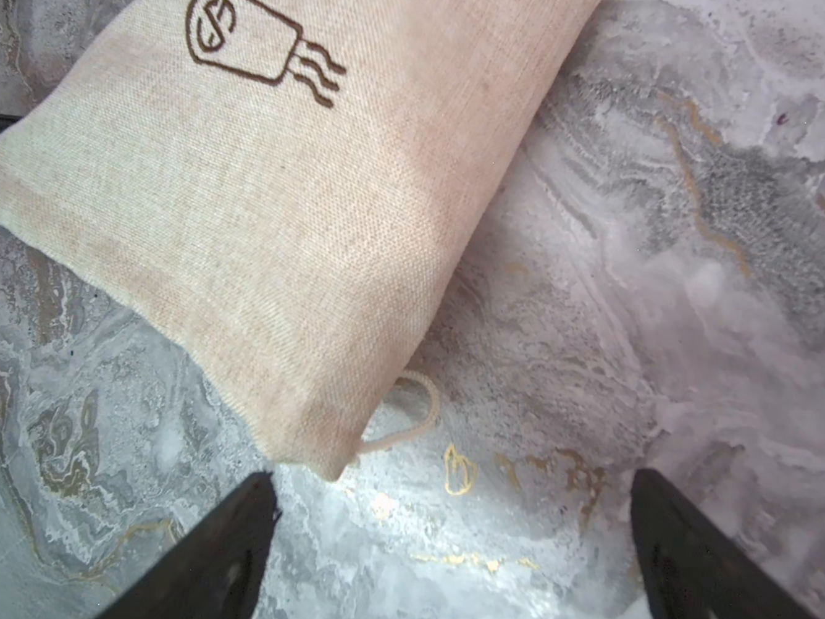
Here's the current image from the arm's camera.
Please estimate how far the beige pouch lies ahead of the gripper tips along its pointing axis.
69 mm forward.
how far is the beige pouch off the gripper centerline, left or right?
My estimate is 62 mm left.
In the gripper frame, how far must I translate up or down so I'm aligned with the beige pouch?
That's 54 mm up, gripper frame.
